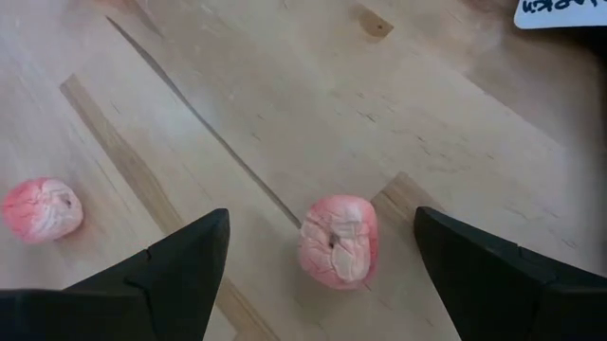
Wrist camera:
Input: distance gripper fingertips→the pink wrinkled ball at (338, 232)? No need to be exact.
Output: 1 cm
